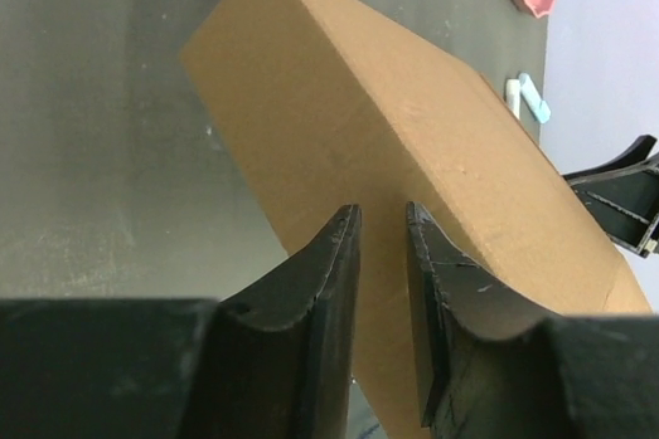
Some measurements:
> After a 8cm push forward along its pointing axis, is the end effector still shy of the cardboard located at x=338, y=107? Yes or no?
No.
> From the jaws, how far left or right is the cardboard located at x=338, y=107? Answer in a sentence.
The sideways correction needed to align the end effector with the cardboard located at x=338, y=107 is 1.5cm to the left.
